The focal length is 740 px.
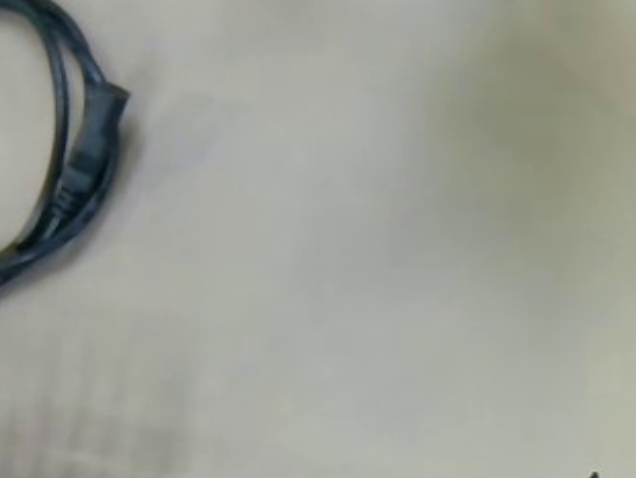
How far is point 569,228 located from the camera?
30.6cm

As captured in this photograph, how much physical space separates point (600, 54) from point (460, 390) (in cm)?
16.5

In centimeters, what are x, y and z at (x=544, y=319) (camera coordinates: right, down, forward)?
(9.5, 3.3, 30.1)

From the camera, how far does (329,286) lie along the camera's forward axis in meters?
0.314

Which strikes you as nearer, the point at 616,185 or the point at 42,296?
the point at 616,185

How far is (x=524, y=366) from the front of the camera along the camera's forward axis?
299 millimetres

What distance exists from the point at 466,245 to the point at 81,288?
0.172 meters

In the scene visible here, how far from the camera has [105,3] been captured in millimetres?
350

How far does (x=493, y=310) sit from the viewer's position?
0.304 m

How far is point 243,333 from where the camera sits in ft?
1.032

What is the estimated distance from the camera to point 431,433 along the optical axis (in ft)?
0.979

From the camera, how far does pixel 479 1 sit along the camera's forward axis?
0.328 meters

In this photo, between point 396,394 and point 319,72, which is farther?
point 319,72

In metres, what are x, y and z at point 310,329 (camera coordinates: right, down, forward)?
(-0.003, 0.038, 0.312)

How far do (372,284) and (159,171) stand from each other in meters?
0.109

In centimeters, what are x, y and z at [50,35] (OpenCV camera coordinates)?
(-12.9, -10.0, 33.6)

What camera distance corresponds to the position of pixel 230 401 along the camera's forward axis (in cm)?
31.0

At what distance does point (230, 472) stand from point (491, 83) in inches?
8.05

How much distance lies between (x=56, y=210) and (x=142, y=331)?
6.6 cm

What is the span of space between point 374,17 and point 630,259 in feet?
0.517
